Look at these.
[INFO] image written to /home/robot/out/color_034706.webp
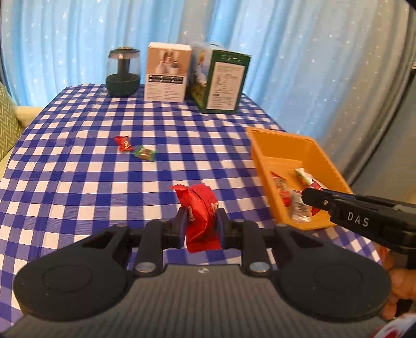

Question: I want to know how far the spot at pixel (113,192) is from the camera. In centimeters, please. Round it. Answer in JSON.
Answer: {"estimate_cm": 31}

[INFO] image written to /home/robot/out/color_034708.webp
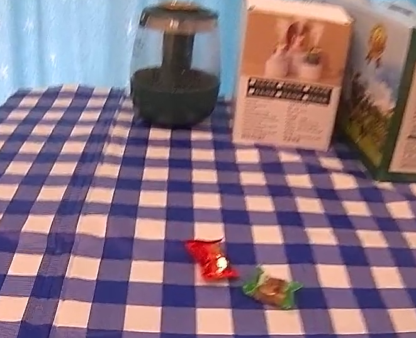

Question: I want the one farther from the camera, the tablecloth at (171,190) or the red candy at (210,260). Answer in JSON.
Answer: {"estimate": "tablecloth"}

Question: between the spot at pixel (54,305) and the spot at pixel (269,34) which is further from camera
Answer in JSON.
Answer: {"estimate": "spot at pixel (269,34)"}

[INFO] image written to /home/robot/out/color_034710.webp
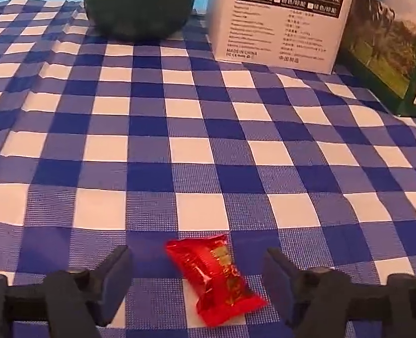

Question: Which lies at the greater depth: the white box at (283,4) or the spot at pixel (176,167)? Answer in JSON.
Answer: {"estimate": "white box at (283,4)"}

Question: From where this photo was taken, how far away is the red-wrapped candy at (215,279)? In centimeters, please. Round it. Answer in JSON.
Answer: {"estimate_cm": 17}

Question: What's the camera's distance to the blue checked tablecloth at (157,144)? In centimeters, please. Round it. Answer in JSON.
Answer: {"estimate_cm": 25}

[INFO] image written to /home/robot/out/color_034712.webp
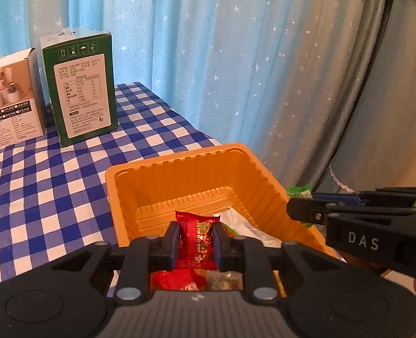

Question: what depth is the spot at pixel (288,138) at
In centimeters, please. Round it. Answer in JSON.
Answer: {"estimate_cm": 116}

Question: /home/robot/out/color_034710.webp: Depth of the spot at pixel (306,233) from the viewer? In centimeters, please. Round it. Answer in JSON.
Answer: {"estimate_cm": 21}

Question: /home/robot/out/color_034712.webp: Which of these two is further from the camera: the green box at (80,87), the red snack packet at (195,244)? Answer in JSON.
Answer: {"estimate": "green box"}

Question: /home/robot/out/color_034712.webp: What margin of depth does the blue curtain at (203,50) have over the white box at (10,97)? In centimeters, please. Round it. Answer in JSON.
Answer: {"estimate_cm": 39}

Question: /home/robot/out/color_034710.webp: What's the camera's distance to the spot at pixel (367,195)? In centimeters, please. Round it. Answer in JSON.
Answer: {"estimate_cm": 24}

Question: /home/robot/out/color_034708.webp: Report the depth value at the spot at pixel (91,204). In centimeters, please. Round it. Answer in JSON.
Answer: {"estimate_cm": 47}

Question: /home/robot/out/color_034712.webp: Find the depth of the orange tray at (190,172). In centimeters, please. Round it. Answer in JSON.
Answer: {"estimate_cm": 34}

